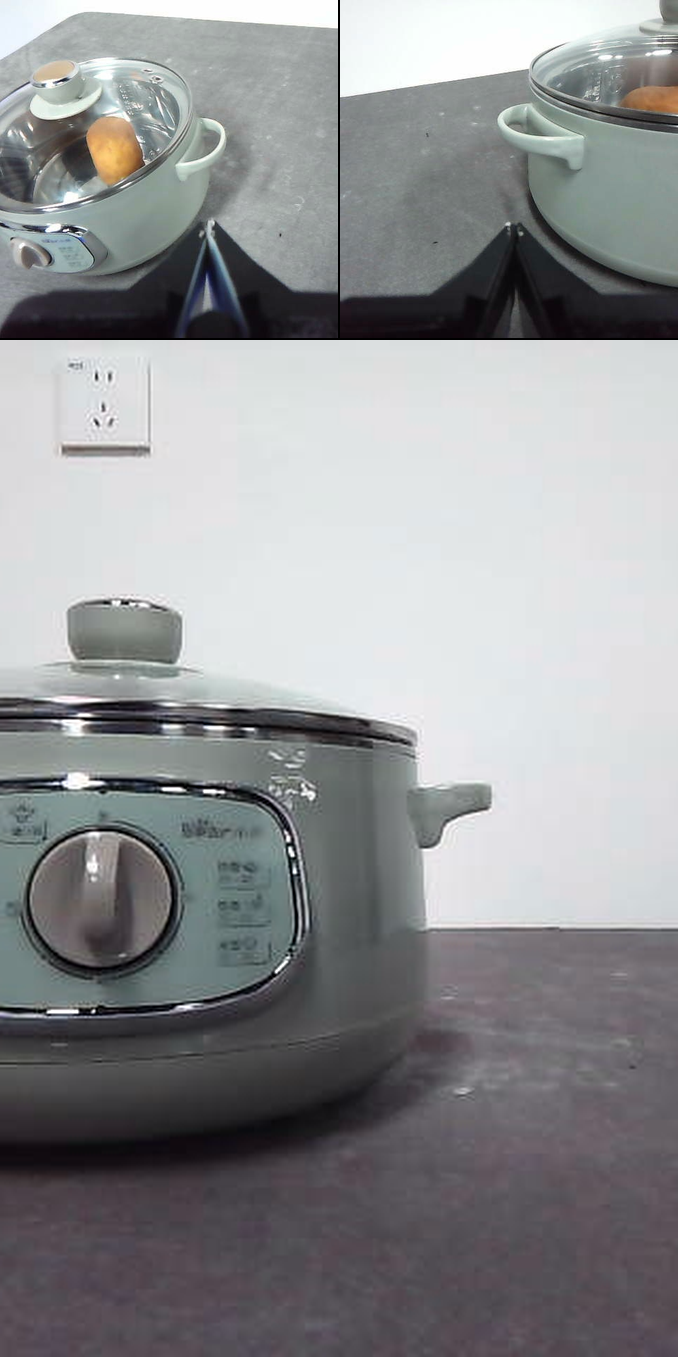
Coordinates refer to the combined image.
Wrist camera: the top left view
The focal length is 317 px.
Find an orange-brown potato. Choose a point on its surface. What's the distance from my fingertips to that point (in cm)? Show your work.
Where the fingertips would meet: at (207, 229), depth ≈ 13.4 cm
Orange-brown potato: at (114, 148), depth ≈ 34.6 cm
Forward = object depth - fingertip depth = 34.6 - 13.4 = 21.2 cm
Right of the fingertips ≈ -10.2 cm
Down from the fingertips ≈ -4.8 cm
Straight-line distance = sqrt(forward^2 + right^2 + down^2) = sqrt(21.2^2 + (-10.2)^2 + (-4.8)^2) = 24.0 cm
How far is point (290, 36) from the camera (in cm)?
68.7
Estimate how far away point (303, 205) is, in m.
0.39
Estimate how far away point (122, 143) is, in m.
0.35
